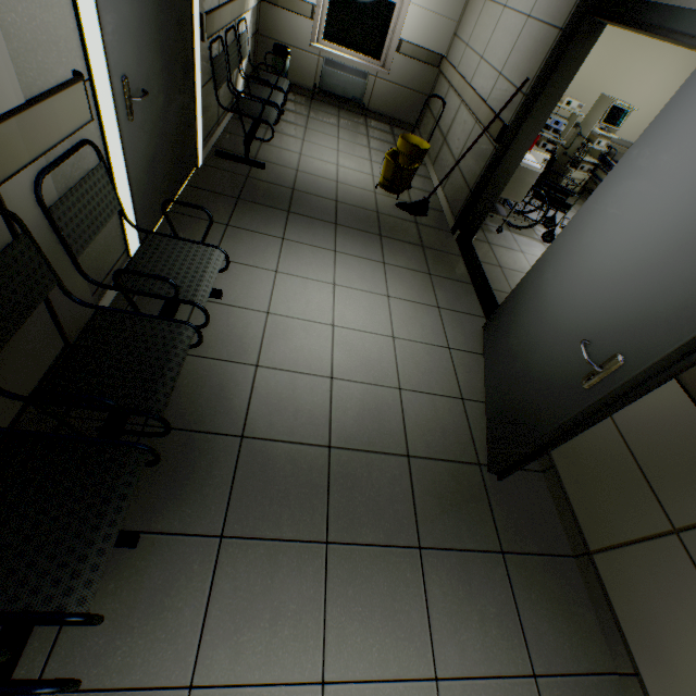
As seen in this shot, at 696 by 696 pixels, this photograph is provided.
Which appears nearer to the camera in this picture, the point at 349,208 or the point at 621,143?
the point at 349,208

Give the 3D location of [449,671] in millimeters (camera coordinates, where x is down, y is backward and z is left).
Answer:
(1424, -1531, -447)

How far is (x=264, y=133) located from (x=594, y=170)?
19.6 feet

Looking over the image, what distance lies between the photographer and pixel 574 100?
5.62 metres

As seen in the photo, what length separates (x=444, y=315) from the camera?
3.18m

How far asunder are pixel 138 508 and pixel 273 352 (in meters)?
1.14

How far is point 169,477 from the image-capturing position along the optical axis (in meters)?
1.71

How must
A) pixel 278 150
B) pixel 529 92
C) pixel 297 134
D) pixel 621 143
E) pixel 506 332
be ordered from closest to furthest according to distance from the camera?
pixel 506 332 → pixel 529 92 → pixel 278 150 → pixel 297 134 → pixel 621 143

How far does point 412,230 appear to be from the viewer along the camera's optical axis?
13.4ft

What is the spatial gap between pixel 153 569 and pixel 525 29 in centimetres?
537

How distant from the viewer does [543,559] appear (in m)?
1.98

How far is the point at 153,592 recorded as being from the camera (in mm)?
1424

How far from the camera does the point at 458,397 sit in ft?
8.49

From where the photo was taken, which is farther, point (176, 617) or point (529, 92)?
point (529, 92)

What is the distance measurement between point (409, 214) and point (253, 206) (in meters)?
1.91

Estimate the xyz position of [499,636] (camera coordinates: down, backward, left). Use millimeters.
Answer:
(1386, -1671, -728)

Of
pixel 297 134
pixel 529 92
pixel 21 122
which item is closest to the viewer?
pixel 21 122

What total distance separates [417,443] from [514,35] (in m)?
4.46

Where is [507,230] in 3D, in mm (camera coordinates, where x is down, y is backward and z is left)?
(-1654, -4879, -2234)

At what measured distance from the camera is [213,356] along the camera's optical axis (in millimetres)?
2221

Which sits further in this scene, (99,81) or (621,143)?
(621,143)

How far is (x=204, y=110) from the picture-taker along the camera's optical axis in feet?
11.7

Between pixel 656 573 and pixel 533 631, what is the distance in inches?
25.2
